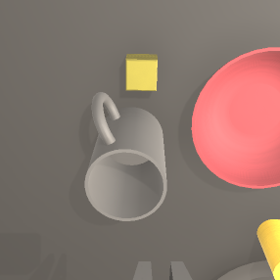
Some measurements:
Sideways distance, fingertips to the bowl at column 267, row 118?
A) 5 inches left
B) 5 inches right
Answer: B
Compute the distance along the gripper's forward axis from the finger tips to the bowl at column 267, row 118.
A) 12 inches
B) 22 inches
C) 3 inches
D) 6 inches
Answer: A
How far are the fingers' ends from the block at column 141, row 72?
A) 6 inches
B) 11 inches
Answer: B
